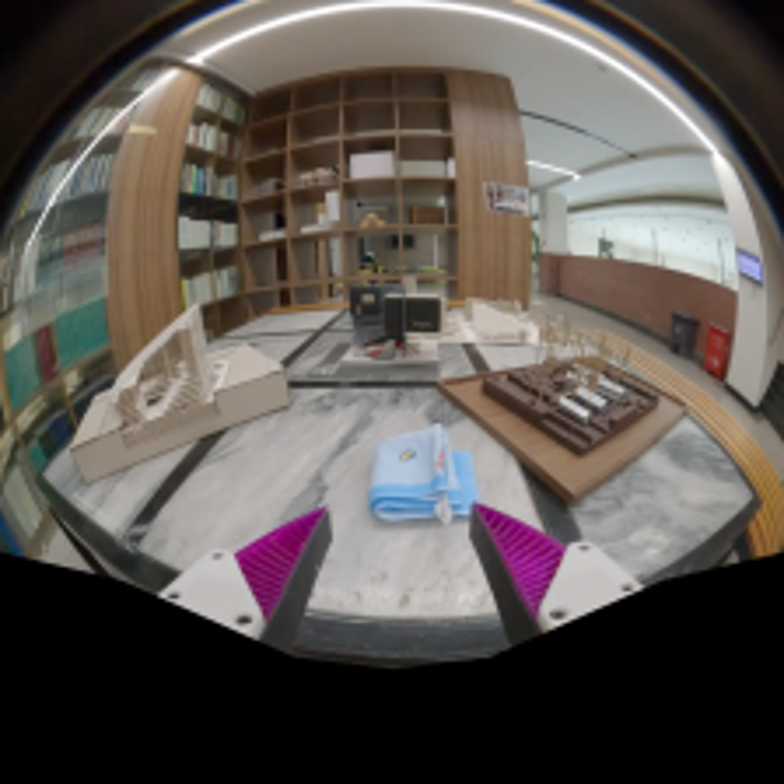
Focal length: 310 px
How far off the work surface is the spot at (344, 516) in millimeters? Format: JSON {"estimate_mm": 0}
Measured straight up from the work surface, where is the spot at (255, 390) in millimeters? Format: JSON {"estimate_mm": 61}
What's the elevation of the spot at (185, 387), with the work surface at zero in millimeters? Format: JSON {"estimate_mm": 114}
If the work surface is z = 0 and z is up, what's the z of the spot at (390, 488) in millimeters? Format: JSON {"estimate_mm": 38}
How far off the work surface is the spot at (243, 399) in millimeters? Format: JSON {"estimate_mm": 51}
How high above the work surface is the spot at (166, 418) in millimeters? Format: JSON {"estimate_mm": 70}
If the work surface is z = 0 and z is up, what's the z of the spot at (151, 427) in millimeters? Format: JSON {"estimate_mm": 64}
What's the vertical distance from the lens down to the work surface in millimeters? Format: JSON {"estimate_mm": 298}
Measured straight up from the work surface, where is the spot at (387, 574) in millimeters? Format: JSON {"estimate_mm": 0}
